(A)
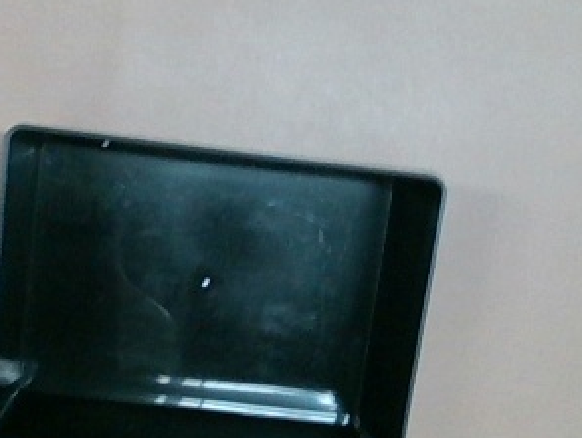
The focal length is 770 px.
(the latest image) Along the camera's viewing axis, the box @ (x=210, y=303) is 651 millimeters out.
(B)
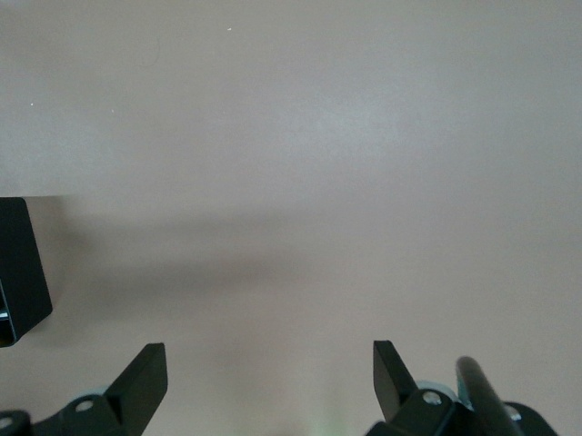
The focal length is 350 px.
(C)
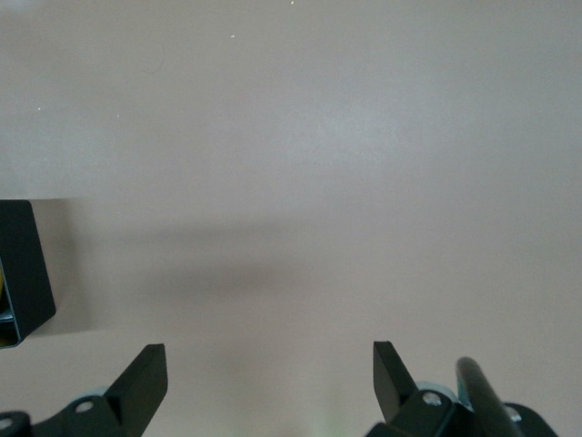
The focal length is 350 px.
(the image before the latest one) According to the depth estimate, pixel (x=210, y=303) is 643 millimeters from the camera.
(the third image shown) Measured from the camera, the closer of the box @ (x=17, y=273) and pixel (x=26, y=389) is the box @ (x=17, y=273).
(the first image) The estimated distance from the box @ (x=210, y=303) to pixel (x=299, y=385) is 107 millimeters.
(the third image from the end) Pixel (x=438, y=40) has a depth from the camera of 648 millimeters.
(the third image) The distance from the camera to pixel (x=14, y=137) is 605 millimeters.
